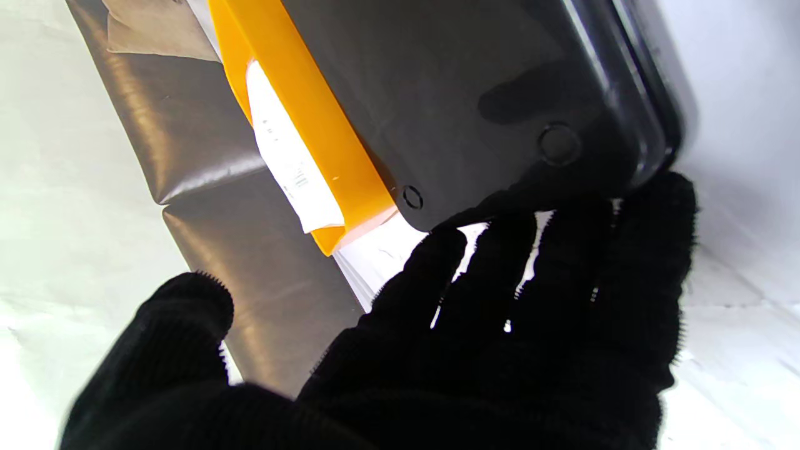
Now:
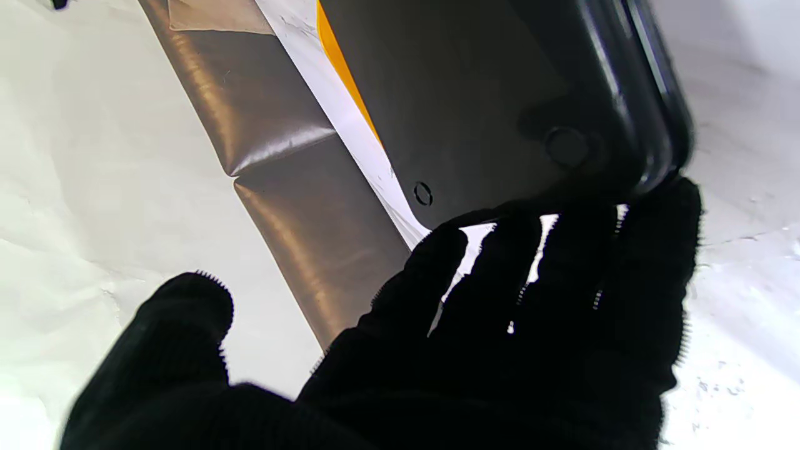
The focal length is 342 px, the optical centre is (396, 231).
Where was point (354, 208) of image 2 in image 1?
[291, 239]
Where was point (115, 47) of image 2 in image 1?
[44, 67]
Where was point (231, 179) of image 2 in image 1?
[160, 207]
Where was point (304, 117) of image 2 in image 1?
[244, 146]
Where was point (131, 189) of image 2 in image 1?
[47, 216]
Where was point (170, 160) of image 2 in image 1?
[94, 187]
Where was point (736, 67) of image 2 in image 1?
hidden
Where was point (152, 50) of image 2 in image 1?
[84, 72]
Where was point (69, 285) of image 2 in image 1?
out of view
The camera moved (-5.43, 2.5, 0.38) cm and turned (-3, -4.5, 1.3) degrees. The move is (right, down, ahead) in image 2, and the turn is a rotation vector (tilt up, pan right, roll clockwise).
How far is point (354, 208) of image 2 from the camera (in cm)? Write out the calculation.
Match in image 1: (291, 239)
Lens distortion: small
Corrected for the turn = (291, 239) rotated by (3, 4.5, -1.3) degrees = (320, 223)
Disparity in x = 320 − 354 = -34 px
Pixels from centre = 320 − 396 = -76 px
Depth = (focal length × move right − pixels from centre × move ahead) ÷ disparity = (342 × (-5.43) − (-76) × 0.38) ÷ (-34) = (-1857.06 − (-28.88)) ÷ (-34) = -1828.18 ÷ (-34) = 53.8 cm
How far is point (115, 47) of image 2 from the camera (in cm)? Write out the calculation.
Match in image 1: (44, 67)
Lens distortion: too large to triangulate
Depth ≈ 50.3 cm
